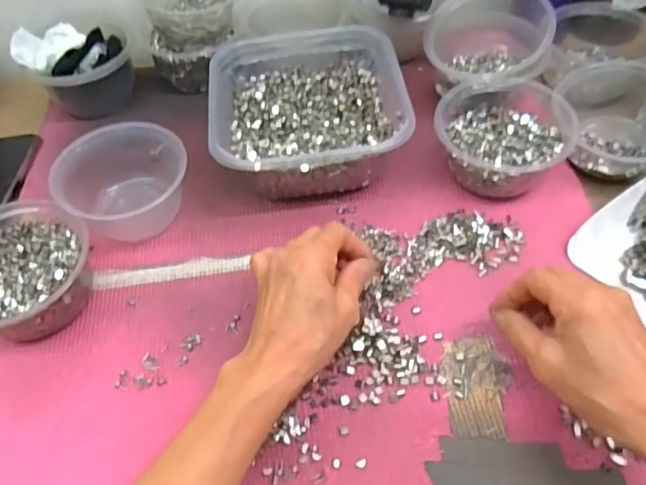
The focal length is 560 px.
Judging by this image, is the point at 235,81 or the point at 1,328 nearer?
the point at 1,328

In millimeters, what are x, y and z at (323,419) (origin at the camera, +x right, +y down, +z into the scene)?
(0, 125, 395)

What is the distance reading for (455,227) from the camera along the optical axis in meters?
0.48

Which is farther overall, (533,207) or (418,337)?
(533,207)

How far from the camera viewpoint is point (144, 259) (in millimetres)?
490

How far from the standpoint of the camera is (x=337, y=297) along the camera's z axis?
1.240 feet

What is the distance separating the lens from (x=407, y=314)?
44.0 centimetres

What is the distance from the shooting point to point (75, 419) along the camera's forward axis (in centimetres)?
40.7

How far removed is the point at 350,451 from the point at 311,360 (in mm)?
79

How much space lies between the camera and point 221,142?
0.47m

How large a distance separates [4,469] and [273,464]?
188 mm

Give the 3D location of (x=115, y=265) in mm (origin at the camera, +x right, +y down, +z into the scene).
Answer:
(-180, 20, 486)

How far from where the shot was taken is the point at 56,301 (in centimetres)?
42.0

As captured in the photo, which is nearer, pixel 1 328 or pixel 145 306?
pixel 1 328

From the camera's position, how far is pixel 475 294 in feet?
1.47

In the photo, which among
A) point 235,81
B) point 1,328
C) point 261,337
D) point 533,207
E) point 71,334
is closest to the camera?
point 261,337

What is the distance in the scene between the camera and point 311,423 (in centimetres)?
39.4

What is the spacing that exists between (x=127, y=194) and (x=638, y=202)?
45.5cm

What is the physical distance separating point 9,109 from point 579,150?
2.070 feet

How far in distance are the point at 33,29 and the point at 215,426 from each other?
530mm

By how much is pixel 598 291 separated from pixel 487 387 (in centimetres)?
11.7

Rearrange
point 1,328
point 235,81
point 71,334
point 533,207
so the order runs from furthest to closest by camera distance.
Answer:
point 235,81
point 533,207
point 71,334
point 1,328

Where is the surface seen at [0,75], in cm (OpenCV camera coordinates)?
(-38.3, -19.8, 66.3)
